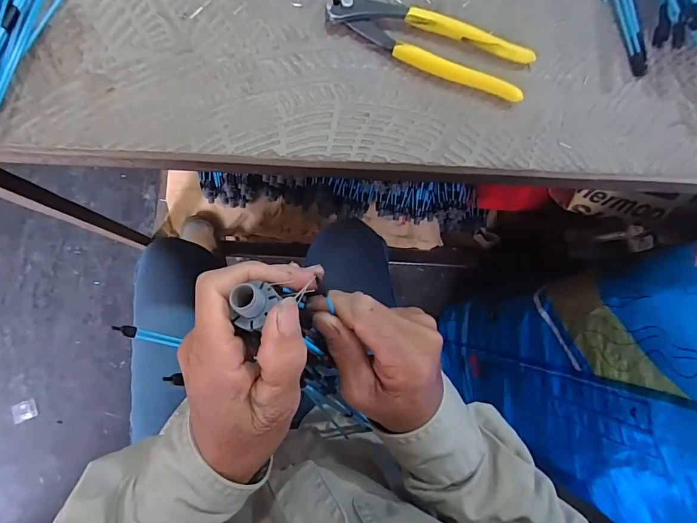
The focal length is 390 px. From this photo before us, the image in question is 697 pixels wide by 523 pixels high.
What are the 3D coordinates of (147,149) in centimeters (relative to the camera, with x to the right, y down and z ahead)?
(-15.4, -8.5, 28.4)

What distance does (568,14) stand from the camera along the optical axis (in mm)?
338

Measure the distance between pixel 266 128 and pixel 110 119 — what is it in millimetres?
118

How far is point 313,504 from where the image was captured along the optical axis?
0.245 metres

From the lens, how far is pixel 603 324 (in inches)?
20.24

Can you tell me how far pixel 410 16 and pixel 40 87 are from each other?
0.293 meters

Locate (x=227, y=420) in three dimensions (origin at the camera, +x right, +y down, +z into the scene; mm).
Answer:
(-58, 75, 180)

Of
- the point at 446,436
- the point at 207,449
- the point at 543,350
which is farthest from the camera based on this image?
the point at 543,350

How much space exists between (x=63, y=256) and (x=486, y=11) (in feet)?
3.562

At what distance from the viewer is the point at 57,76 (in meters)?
0.283

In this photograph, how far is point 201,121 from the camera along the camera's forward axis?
290 millimetres

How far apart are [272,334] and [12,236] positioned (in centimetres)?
115.9

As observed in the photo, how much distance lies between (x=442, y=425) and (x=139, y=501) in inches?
7.25

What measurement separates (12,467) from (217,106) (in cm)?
112.0

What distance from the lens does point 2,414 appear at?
90.0 cm

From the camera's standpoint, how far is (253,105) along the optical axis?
298mm

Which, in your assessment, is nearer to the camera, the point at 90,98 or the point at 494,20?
the point at 90,98

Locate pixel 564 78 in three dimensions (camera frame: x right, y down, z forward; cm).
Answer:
(17.4, -14.9, 32.6)

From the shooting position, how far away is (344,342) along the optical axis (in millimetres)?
219

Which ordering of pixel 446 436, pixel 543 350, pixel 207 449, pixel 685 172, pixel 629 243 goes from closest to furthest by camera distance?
pixel 207 449 → pixel 446 436 → pixel 685 172 → pixel 543 350 → pixel 629 243

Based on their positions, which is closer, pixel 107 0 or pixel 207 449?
pixel 207 449

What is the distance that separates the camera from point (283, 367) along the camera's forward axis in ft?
0.589

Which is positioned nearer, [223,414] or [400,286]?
[223,414]
